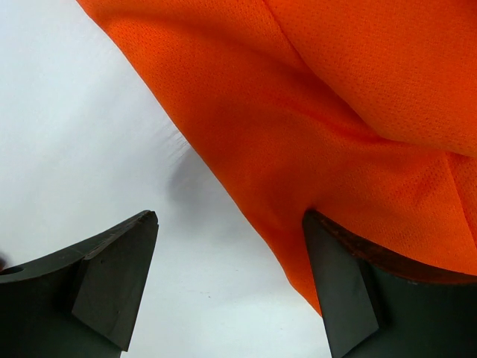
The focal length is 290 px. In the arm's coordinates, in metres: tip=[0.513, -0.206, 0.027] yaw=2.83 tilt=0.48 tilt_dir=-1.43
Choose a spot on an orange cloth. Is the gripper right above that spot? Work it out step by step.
Orange cloth: pixel (333, 107)
Where the gripper would land: (233, 206)
Gap right in the image ≈ 0.045 m
Gap up in the image ≈ 0.056 m
Image right, in the arm's axes = (cos(yaw), sin(yaw)) = (cos(2.83), sin(2.83)) = (-0.952, 0.307)
Image up, in the arm's axes = (-sin(yaw), cos(yaw)) = (-0.307, -0.952)
Move = gap right · image right + gap up · image up = 0.045 · (-0.952, 0.307) + 0.056 · (-0.307, -0.952) = (-0.060, -0.039) m
Target = tip + move = (0.513, -0.206) + (-0.060, -0.039) = (0.453, -0.245) m
Length of the move = √((-0.060)² + (-0.039)²) = 0.072 m
Lined up (within 0.02 m)? 0.072 ≥ 0.02, so no
